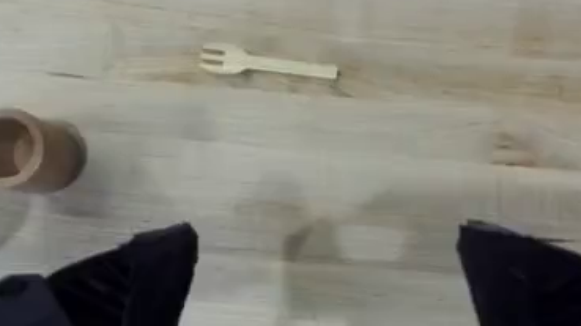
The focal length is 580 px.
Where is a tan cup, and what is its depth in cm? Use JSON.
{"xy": [24, 148], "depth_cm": 44.4}
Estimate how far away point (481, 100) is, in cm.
47.8
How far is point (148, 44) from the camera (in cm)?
47.7
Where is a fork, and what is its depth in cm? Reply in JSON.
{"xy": [227, 59], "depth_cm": 47.1}
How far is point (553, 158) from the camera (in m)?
0.476
